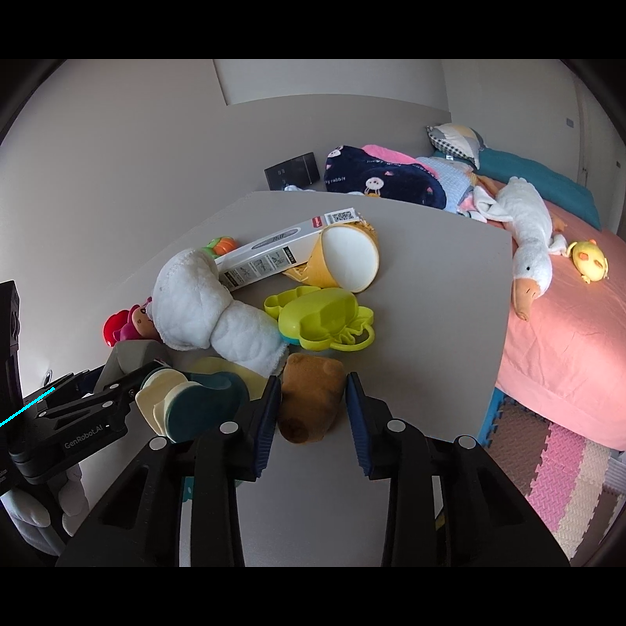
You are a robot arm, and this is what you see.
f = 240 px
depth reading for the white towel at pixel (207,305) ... 13.2 centimetres.
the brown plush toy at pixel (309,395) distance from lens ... 10.9 centimetres.
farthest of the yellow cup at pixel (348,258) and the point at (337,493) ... The yellow cup at pixel (348,258).
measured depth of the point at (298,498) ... 9.8 centimetres.
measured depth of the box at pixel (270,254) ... 18.8 centimetres.
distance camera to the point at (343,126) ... 57.0 centimetres.
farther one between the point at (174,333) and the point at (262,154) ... The point at (262,154).
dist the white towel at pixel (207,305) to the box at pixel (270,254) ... 7.7 centimetres.
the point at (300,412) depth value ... 10.5 centimetres.
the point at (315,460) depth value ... 11.1 centimetres.
